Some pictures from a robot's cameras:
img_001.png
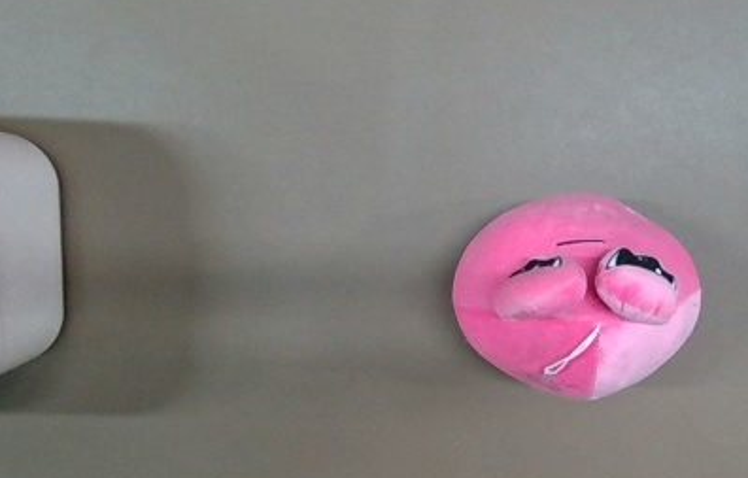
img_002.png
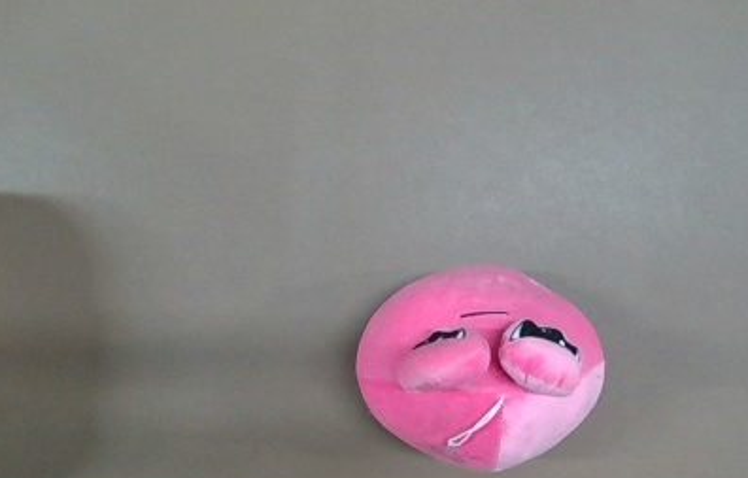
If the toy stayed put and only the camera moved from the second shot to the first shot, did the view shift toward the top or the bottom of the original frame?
The bottom
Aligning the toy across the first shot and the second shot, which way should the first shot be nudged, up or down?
Down
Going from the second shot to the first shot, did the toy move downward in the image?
No
